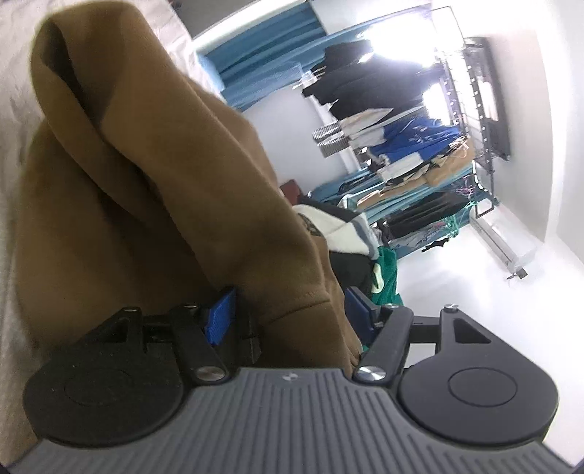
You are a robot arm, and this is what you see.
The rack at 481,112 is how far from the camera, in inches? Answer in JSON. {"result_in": 62.4}
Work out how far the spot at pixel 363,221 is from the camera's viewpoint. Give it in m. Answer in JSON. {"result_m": 0.841}
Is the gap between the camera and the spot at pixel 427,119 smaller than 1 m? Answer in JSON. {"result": false}
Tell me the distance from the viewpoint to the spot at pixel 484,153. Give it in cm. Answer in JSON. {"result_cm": 179.9}
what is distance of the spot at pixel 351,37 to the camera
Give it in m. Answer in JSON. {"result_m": 1.840}
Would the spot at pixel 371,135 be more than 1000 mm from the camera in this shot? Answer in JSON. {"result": true}
